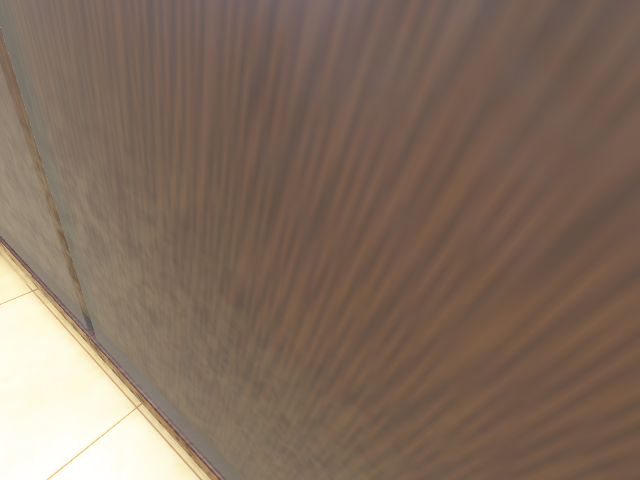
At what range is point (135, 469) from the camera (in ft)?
2.097

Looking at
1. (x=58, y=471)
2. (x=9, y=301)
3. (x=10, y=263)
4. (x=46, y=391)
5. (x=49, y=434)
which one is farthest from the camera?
(x=10, y=263)

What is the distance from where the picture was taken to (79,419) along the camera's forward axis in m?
0.680

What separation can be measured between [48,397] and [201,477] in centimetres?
40.1

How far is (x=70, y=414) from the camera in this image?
683 millimetres

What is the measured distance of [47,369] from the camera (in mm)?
740

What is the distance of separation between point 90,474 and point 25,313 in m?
0.488

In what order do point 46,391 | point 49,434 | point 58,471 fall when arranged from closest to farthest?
point 58,471 → point 49,434 → point 46,391

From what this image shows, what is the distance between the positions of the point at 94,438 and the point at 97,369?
16.6 centimetres

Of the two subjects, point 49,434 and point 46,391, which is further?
point 46,391

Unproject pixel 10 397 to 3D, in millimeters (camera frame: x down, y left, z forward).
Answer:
(354, 695, 679)

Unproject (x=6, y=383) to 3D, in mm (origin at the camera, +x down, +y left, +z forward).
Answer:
(331, 723, 697)

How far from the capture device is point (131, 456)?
65.4 centimetres

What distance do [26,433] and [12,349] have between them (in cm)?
23.1

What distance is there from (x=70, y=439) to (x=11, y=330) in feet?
1.172

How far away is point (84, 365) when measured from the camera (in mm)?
768

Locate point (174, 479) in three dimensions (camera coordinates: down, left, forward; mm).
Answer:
(509, 309, 643)

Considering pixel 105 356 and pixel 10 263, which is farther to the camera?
pixel 10 263

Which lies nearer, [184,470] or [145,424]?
[184,470]

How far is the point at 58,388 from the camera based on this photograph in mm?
716

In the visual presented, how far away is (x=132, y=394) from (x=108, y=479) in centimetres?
17.0

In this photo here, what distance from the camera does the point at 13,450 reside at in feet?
2.015

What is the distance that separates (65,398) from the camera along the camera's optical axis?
27.71 inches
